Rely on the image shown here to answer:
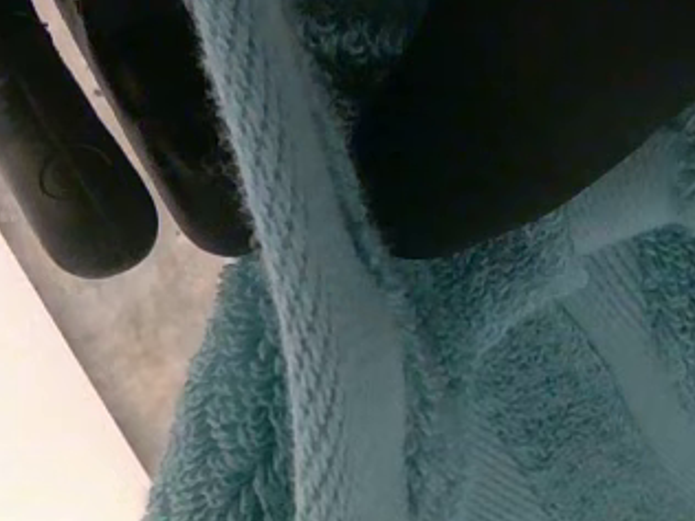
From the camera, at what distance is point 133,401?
2.195 ft

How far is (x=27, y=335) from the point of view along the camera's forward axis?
2.048 ft

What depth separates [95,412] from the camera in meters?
0.641

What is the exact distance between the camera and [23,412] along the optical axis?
23.69 inches
